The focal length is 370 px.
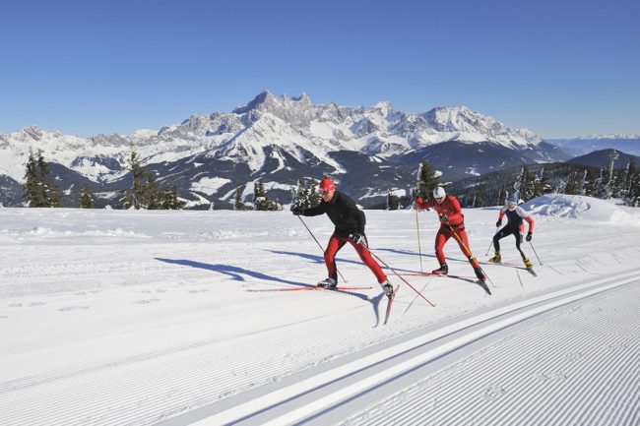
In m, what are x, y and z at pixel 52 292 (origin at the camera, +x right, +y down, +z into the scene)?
(-4.13, 1.23, 5.75)

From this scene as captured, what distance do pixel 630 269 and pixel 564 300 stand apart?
17.1 ft

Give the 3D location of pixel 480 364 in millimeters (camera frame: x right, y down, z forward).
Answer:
(1700, 1611, 3955)

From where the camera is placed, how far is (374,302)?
245 inches

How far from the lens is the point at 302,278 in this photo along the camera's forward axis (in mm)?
7680

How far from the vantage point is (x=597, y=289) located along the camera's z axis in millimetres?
7445

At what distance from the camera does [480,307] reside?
6.14 meters

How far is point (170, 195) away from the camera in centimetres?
4709

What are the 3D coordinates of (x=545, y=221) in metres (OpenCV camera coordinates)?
(13.35, 0.52, 21.98)

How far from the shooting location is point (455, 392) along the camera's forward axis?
339cm

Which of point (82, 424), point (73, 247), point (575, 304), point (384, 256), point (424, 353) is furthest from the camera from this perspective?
point (384, 256)

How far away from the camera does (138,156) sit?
4650cm

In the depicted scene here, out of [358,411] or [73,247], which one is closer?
[358,411]

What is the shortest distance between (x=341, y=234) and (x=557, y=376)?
3.76 m

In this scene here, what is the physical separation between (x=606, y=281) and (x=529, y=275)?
4.89ft

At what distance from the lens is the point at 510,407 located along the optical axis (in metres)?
3.17

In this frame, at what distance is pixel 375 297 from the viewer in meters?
6.50

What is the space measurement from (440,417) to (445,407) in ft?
0.53

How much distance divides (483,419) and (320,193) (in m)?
3.94

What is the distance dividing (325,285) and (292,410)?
12.6ft

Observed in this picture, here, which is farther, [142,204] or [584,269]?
[142,204]

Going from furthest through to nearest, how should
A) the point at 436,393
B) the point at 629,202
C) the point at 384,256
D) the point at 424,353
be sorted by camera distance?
the point at 629,202 → the point at 384,256 → the point at 424,353 → the point at 436,393

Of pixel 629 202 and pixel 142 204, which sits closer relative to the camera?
pixel 142 204
